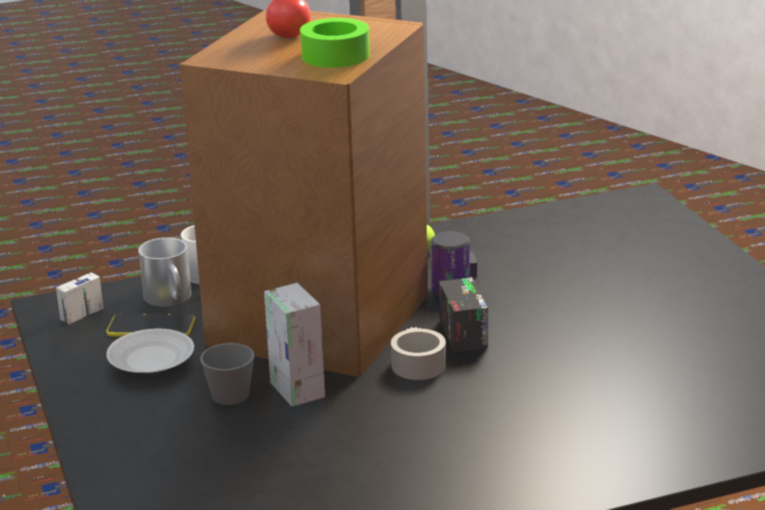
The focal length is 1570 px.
Question: I need to know: is the surface at (x=432, y=84) nearer the camera than the surface at (x=260, y=90) is?
Answer: No

Question: What distance is the surface at (x=147, y=409) from the camera at?
Answer: Maybe 265 cm.

Question: Tell me if the plate at (x=150, y=351) is beyond 200 cm from the camera.
Answer: Yes

